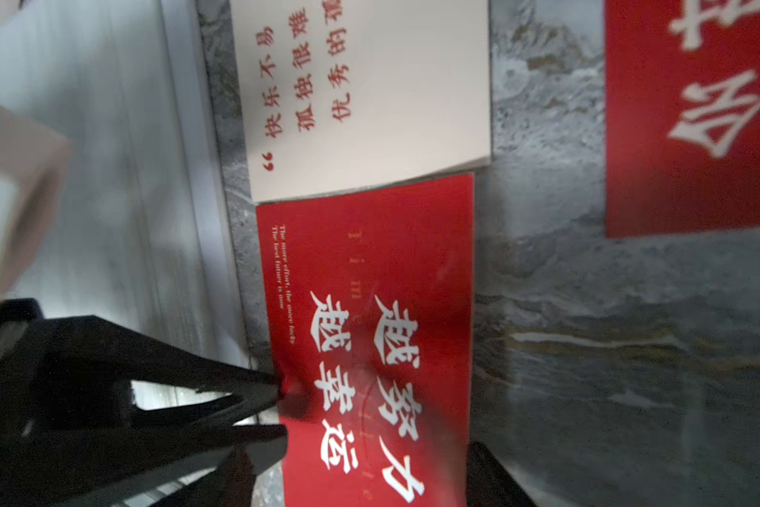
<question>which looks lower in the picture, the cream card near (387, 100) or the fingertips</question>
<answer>the fingertips</answer>
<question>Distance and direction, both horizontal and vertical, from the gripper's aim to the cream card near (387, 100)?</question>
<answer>right: 8 mm and up: 90 mm</answer>
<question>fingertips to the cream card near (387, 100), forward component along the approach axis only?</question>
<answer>56 mm</answer>
